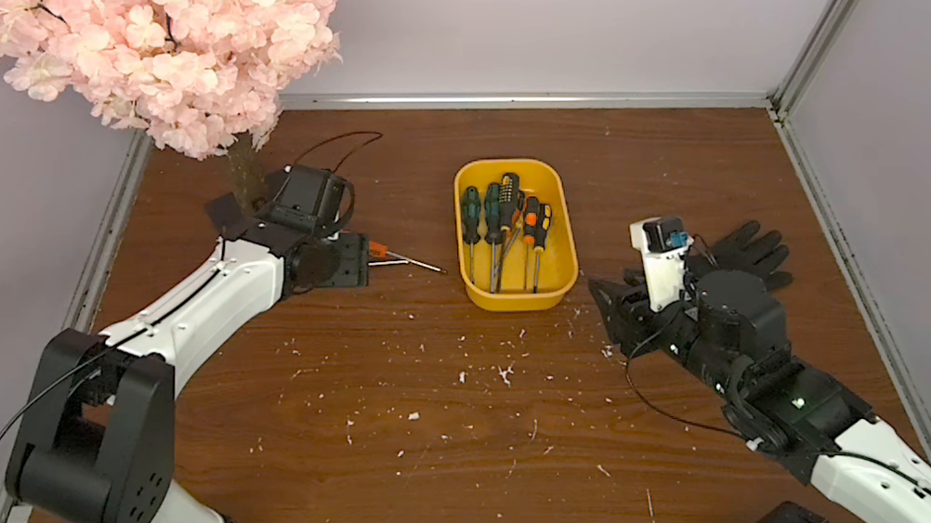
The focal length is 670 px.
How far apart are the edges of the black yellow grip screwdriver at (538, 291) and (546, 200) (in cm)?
13.9
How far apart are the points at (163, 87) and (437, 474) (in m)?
0.56
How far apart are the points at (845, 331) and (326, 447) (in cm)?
73.9
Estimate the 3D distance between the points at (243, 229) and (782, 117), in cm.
103.9
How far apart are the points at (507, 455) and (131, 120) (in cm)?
59.8
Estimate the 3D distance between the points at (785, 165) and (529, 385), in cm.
61.4
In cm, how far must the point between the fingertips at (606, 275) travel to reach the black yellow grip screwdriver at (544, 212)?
26.2
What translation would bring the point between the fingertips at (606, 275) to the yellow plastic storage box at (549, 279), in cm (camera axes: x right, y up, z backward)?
-2.8, -4.1, -20.9
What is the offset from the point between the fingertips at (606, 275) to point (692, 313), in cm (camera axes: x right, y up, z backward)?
5.5, -1.8, 11.5
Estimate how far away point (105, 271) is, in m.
1.04
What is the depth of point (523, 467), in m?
0.83
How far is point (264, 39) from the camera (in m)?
0.69
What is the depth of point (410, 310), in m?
0.97
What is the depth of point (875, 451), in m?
0.52
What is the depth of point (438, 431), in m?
0.86
